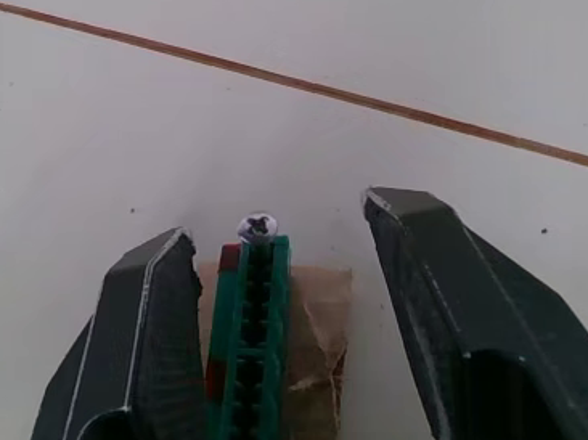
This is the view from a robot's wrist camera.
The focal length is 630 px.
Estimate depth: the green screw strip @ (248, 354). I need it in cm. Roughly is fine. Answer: 9 centimetres
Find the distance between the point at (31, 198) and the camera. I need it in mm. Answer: 131 millimetres
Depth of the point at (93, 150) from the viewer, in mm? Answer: 137 millimetres
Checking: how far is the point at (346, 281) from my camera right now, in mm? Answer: 114 millimetres
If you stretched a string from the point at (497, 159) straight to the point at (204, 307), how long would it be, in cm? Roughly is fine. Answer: 7 centimetres
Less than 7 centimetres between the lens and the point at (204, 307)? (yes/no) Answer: no
